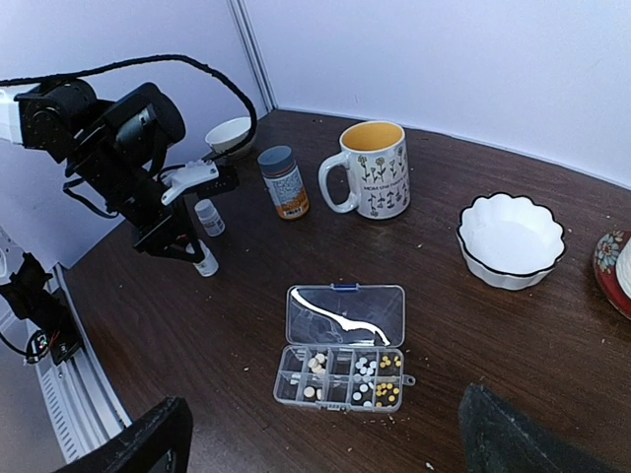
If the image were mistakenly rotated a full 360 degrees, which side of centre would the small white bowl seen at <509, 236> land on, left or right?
Right.
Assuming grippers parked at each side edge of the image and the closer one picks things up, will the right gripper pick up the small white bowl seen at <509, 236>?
Yes.
